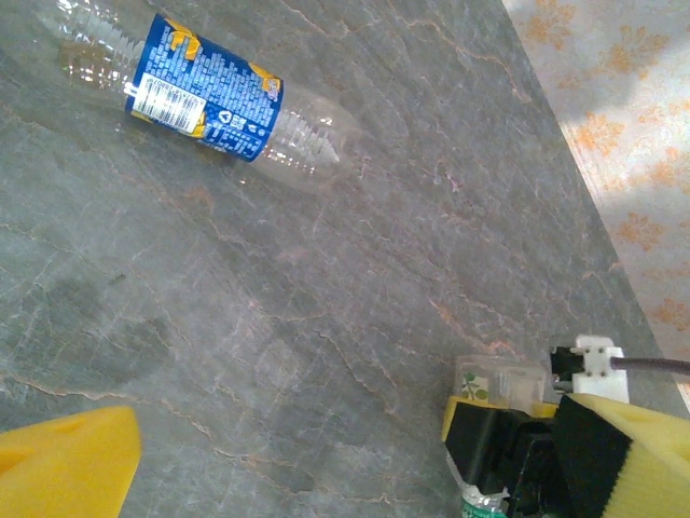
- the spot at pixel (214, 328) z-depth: 280 millimeters
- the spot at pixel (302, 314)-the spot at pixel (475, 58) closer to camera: The spot at pixel (302, 314)
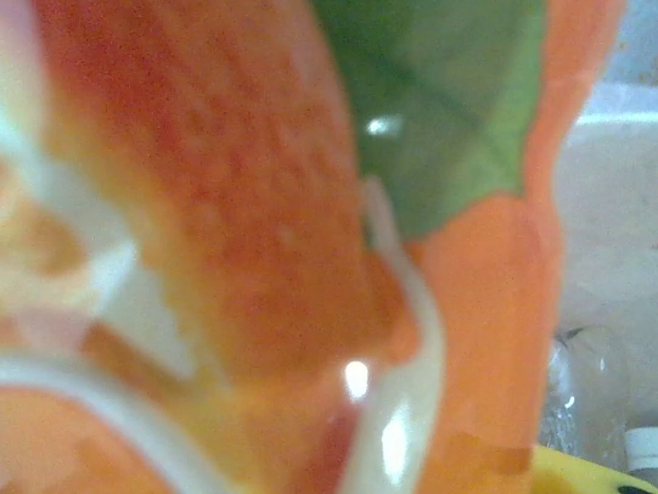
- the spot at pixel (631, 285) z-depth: 169 millimeters
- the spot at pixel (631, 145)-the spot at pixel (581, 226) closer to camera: The spot at pixel (631, 145)
